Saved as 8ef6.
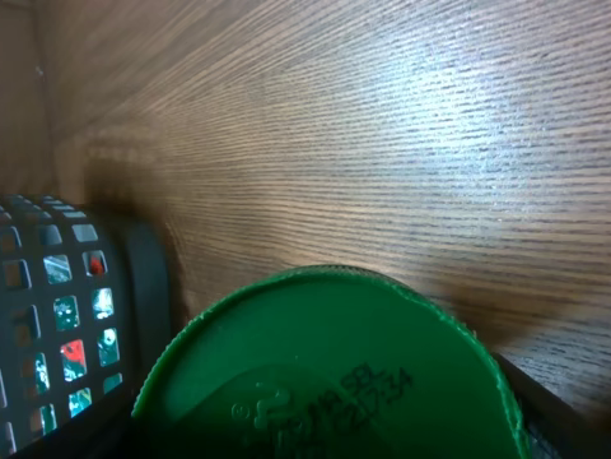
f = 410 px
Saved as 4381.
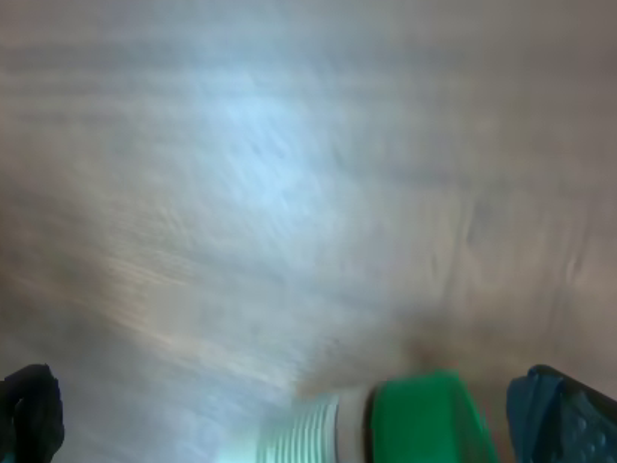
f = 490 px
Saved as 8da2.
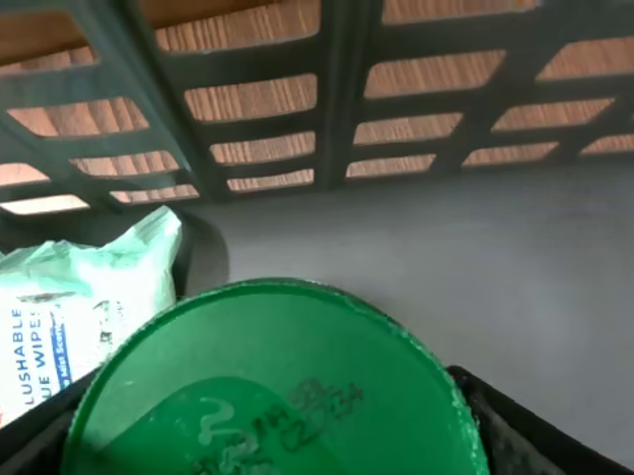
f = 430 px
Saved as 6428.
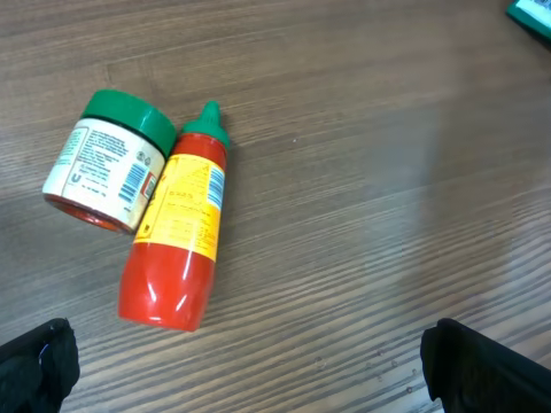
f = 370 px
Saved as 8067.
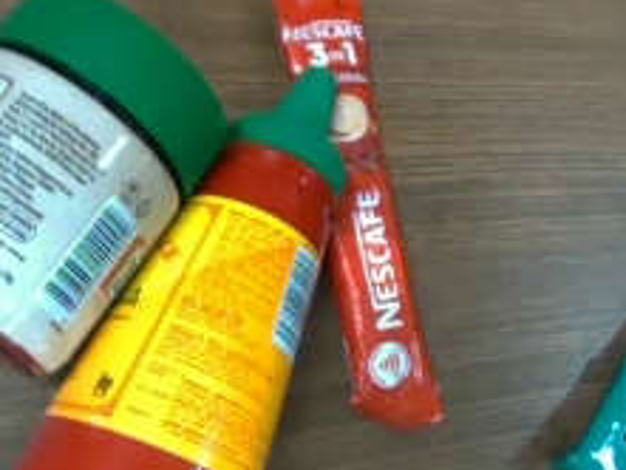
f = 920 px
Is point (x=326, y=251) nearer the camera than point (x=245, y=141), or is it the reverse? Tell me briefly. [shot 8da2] Point (x=245, y=141).
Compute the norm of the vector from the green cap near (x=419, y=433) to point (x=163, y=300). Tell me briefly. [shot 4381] About 0.146 m.
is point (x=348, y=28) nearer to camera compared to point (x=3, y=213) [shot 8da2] Yep.
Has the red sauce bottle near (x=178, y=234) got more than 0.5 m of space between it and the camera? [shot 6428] Nope.
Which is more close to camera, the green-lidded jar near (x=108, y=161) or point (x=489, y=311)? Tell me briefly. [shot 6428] The green-lidded jar near (x=108, y=161) is closer to the camera.
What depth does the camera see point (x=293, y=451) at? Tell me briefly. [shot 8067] Close to 0.293 m.
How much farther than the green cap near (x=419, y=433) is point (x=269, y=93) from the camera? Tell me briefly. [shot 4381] It's 0.080 m deeper.
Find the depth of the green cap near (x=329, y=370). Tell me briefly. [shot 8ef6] I'd say 0.069 m.
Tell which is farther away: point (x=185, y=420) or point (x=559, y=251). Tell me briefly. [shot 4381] The farther one is point (x=185, y=420).
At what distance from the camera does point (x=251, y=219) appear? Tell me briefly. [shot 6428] 0.315 m, roughly.
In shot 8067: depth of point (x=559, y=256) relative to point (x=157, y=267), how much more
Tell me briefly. Something like 0.093 m.
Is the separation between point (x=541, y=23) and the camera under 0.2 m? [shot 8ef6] Yep.
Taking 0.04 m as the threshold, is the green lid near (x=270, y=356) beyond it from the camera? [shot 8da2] Yep.
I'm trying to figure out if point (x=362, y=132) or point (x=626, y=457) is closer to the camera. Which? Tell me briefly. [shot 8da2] It's point (x=362, y=132).
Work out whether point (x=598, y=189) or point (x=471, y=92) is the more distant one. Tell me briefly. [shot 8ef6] Point (x=471, y=92) is farther.
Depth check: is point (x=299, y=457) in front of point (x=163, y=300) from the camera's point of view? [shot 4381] Yep.
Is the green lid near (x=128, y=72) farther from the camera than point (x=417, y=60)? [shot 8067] Nope.
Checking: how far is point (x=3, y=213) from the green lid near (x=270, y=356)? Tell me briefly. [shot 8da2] Roughly 0.112 m in a straight line.
